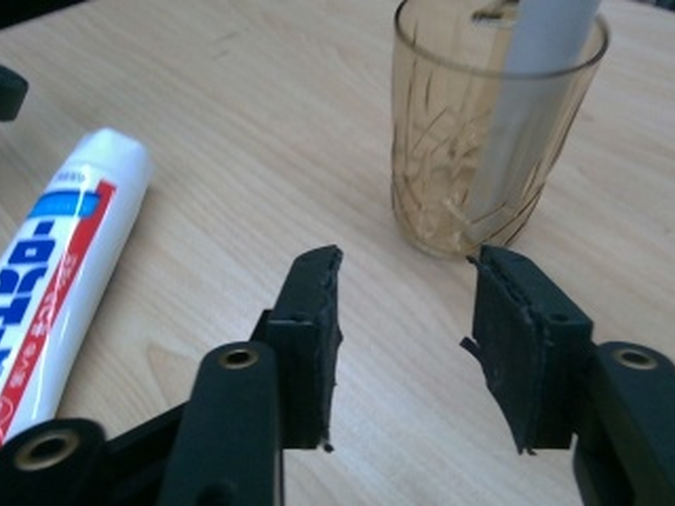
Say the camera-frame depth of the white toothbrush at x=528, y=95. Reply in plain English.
Around 143mm.
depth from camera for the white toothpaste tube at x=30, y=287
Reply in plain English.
Roughly 189mm from the viewpoint.
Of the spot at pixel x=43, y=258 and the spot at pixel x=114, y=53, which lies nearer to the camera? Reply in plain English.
The spot at pixel x=43, y=258 is closest.
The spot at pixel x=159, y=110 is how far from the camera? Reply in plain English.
I'd say 312mm.
